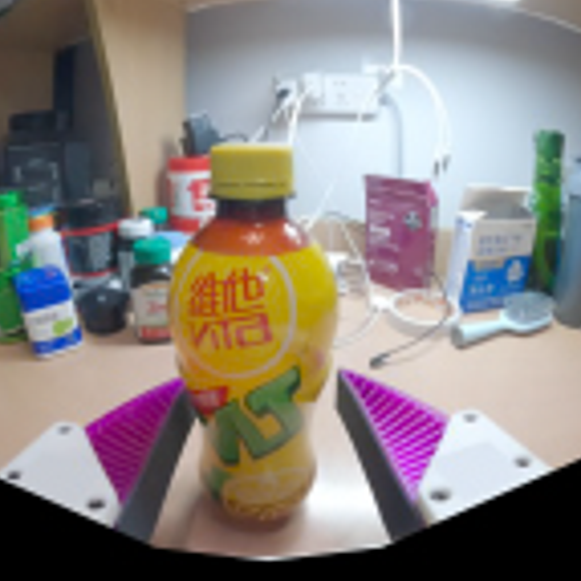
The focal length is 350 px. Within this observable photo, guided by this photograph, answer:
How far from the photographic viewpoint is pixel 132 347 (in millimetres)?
363

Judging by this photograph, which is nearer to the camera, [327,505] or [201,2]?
[327,505]

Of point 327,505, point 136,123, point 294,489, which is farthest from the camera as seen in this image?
point 136,123

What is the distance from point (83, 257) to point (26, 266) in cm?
9.3

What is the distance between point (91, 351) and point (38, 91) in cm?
67.0

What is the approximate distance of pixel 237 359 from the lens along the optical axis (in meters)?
0.11

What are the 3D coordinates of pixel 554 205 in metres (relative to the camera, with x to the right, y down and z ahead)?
(0.386, -0.104, 0.394)

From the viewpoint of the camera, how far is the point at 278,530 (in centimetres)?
18.0

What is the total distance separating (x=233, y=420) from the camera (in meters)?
0.12

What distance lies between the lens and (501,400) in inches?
10.85

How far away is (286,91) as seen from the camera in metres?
0.57

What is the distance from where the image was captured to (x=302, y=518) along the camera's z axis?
0.621 feet

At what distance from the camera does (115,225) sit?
44.5 centimetres

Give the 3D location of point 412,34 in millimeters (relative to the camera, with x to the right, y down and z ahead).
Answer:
(238, -460, 501)

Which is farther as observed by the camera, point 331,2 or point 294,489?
point 331,2

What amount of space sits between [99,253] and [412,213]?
16.70 inches

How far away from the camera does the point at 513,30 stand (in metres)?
0.44

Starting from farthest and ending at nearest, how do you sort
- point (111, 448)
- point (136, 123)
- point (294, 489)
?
1. point (136, 123)
2. point (294, 489)
3. point (111, 448)

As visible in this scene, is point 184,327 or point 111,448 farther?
point 184,327

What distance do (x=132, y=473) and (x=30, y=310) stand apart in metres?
0.31

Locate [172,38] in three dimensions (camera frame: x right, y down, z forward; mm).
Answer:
(-199, -423, 468)

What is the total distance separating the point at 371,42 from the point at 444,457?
2.195 feet

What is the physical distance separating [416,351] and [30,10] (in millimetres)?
730
